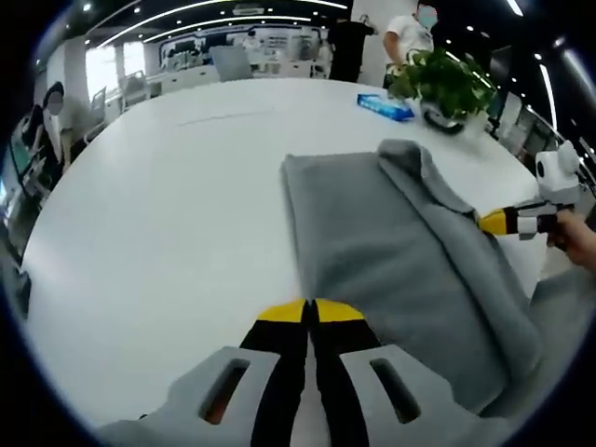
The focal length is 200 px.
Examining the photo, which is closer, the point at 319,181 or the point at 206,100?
the point at 319,181

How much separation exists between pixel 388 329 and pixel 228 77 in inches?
67.28

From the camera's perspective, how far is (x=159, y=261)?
13.8cm

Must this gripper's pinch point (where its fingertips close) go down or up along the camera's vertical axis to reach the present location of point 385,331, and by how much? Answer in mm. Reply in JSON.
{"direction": "down", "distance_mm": 21}

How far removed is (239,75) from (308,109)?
1374 millimetres

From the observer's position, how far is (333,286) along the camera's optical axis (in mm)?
125

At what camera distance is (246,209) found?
18.9 centimetres

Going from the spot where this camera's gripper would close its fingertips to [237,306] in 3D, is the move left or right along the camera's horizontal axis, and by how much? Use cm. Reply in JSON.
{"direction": "left", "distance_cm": 4.6}

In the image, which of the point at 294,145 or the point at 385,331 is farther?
the point at 294,145

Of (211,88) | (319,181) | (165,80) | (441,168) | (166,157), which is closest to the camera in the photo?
(319,181)

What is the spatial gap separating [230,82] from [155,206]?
83.6 centimetres

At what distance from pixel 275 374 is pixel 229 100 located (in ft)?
2.023

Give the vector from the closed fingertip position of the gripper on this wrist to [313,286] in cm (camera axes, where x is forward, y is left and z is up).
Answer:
(0.2, -0.8, 0.4)

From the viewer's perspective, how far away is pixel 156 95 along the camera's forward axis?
1.670 metres

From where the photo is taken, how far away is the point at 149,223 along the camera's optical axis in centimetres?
16.2

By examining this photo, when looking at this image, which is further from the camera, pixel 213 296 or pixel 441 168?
pixel 441 168

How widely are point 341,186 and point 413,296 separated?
0.122m

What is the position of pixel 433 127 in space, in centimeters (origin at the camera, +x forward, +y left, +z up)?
(51.9, -43.7, 30.5)

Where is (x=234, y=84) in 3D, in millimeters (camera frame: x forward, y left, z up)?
(680, 309, 577)

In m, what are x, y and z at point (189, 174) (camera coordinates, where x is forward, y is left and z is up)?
(0.221, 0.150, 0.054)

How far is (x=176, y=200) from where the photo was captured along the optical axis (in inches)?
7.42

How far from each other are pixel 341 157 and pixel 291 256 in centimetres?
14.2

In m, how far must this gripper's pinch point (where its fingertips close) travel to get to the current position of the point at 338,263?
0.033

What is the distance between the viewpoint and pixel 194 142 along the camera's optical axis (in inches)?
11.22

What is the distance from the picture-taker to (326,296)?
0.398 ft

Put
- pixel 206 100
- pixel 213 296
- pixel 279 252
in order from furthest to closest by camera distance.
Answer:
pixel 206 100 > pixel 279 252 > pixel 213 296

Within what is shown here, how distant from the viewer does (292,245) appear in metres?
0.166
